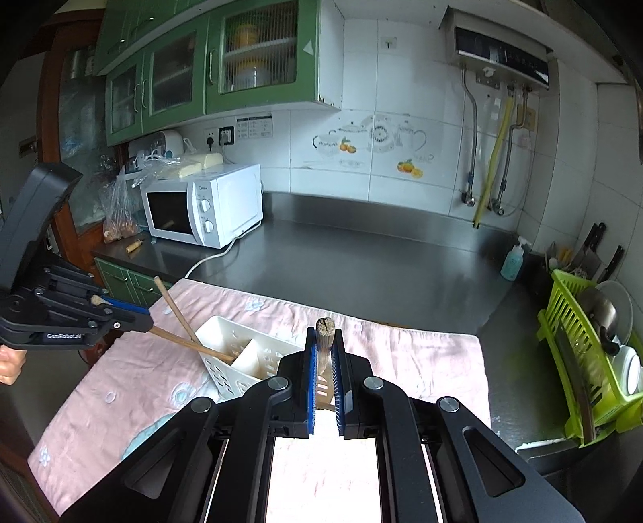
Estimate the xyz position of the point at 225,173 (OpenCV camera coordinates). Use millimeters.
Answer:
(-326, -344, 754)

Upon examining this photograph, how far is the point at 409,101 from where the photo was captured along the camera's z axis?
0.682 meters

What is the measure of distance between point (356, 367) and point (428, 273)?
2.346ft

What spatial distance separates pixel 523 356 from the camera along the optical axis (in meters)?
0.430

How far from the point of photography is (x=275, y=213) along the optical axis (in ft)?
3.457

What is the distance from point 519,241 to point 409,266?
0.442 metres

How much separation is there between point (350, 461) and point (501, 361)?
1.322ft

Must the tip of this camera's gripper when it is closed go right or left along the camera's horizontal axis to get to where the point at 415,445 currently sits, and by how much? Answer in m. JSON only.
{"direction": "right", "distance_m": 0.024}

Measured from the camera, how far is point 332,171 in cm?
91.1

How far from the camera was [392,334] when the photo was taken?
1.616ft

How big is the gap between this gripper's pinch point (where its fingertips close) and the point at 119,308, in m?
0.164

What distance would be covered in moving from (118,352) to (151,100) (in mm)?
877

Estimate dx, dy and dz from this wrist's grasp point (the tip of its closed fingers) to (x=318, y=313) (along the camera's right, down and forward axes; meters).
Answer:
(-0.005, 0.051, 0.419)

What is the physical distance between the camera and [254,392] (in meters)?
0.071

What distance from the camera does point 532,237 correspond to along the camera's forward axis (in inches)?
25.89

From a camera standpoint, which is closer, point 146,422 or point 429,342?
point 146,422

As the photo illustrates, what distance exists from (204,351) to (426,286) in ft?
1.977

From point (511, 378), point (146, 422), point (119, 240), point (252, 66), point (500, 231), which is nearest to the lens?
point (146, 422)

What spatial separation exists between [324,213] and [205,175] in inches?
19.39

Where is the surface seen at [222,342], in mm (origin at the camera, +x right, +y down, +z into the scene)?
(-146, 102, 340)

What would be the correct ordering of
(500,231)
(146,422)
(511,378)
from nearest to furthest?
1. (146,422)
2. (511,378)
3. (500,231)

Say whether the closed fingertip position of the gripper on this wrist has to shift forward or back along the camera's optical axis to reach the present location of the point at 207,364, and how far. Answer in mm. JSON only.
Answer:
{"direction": "forward", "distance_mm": 175}

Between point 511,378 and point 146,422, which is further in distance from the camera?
point 511,378

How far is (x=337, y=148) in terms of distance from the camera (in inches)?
33.77

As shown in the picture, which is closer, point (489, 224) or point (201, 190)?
point (201, 190)

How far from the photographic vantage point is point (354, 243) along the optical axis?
2.896 feet

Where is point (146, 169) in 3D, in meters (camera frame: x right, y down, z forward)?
(-0.677, -0.407, 0.723)
